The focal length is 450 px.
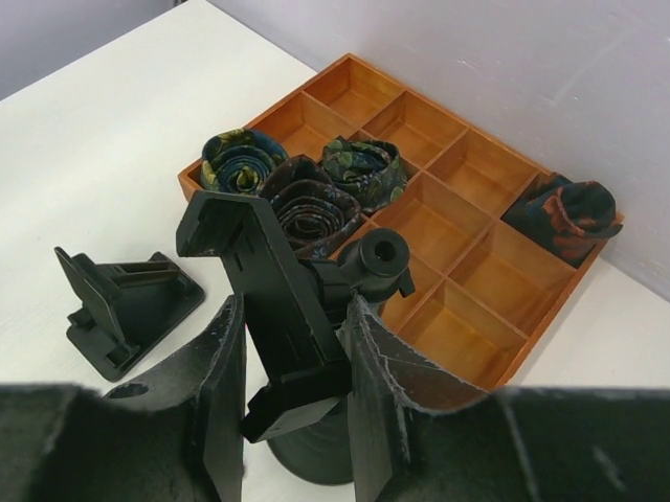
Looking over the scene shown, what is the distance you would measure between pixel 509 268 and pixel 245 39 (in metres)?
0.457

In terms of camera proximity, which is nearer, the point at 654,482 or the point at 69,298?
the point at 654,482

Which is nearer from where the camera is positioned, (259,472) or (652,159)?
(259,472)

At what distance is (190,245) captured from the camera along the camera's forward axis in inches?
5.65

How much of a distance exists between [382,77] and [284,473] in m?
0.425

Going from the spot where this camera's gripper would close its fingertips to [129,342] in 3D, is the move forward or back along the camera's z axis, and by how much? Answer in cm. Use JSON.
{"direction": "forward", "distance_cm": 22.6}

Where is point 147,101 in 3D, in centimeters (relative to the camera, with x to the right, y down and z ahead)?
(-23.5, -18.6, 54.8)

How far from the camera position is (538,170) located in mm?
465

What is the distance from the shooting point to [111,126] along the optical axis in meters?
0.524

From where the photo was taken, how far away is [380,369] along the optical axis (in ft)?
0.279

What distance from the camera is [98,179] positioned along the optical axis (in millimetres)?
484

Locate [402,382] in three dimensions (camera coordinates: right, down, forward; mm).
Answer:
(11, 22, 78)

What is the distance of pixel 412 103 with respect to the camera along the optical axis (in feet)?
1.698

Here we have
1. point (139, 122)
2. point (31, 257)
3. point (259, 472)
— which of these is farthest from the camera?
point (139, 122)

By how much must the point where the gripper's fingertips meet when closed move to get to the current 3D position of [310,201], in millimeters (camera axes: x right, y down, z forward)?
(-12, -65, 282)

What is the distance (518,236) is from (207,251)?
13.71 inches

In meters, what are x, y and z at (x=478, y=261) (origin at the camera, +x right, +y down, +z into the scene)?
(0.141, 0.011, 0.456)

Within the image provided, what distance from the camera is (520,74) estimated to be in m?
0.427

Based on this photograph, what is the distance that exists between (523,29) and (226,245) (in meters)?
0.366

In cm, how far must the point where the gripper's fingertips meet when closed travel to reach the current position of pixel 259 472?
26.5

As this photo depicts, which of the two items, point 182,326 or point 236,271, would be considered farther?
point 182,326

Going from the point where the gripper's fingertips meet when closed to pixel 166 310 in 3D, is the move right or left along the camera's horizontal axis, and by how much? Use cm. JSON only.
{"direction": "left", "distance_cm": 14.3}

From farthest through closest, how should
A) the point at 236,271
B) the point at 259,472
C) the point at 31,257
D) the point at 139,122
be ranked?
the point at 139,122, the point at 31,257, the point at 259,472, the point at 236,271

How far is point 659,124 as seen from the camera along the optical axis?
0.375m

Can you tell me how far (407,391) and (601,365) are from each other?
16.59 inches

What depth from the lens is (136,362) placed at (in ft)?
1.260

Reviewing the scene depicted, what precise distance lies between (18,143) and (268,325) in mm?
529
